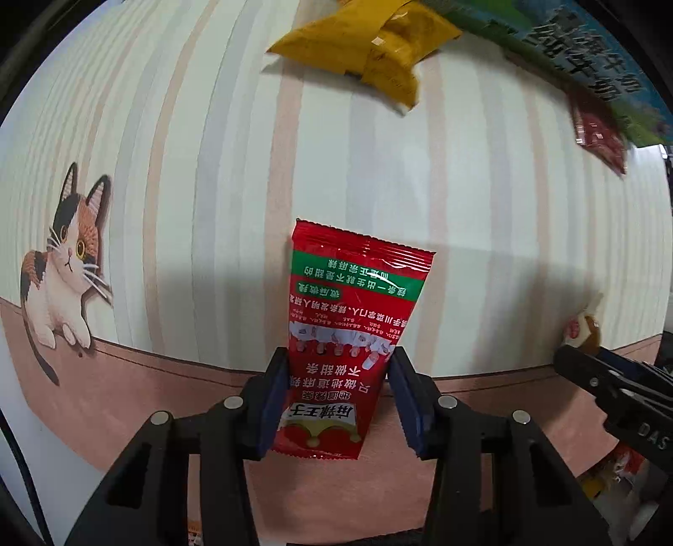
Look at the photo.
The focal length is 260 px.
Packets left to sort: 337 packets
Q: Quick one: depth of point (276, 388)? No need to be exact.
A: That's 8 cm.
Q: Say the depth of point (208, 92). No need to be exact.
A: 10 cm from the camera.
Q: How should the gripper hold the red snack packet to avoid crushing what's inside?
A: Gently, with light pressure
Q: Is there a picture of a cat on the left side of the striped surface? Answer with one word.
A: Yes
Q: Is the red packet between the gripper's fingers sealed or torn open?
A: The red packet is sealed.
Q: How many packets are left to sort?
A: There are 337 packets left to sort.
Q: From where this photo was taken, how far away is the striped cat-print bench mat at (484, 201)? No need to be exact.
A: 11 cm or so.
